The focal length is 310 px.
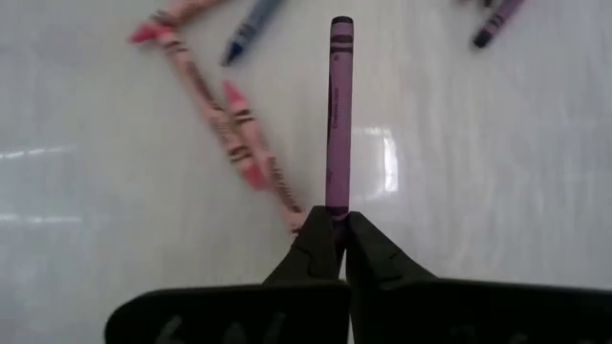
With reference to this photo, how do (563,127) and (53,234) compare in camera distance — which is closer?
(53,234)

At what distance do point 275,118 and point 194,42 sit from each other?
0.055m

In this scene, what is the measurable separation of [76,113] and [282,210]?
0.106 metres

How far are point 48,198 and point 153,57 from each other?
3.12 inches

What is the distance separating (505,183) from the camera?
6.12 inches

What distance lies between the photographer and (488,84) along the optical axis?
0.165 meters

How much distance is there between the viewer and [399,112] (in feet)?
0.515

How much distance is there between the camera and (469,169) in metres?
0.155

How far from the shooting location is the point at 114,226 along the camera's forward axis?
0.444ft

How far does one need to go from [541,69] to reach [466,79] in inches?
1.82

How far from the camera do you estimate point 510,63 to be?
0.168m

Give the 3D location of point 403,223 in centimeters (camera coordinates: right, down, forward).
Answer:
(4.5, 2.4, 14.7)

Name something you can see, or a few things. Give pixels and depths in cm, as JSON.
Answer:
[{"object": "glossy white worktop", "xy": [478, 172], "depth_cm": 15.5}, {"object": "slim paper-wrapped purple crayon", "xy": [337, 114], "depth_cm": 10.1}]

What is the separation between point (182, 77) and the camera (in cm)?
14.7

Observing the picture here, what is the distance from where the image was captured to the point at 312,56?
0.158 m

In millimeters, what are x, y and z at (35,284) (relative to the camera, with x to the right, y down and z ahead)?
(-114, 46, 129)
